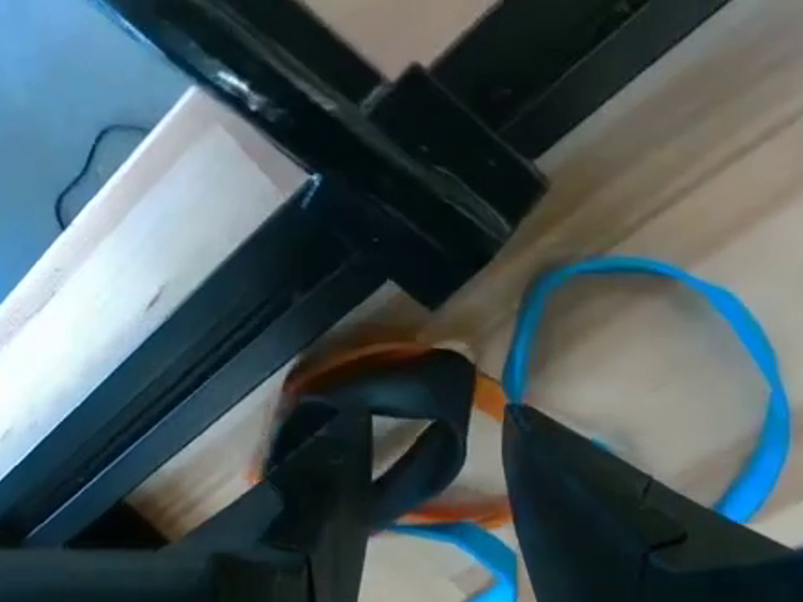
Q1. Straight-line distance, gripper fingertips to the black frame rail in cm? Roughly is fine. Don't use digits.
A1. five centimetres

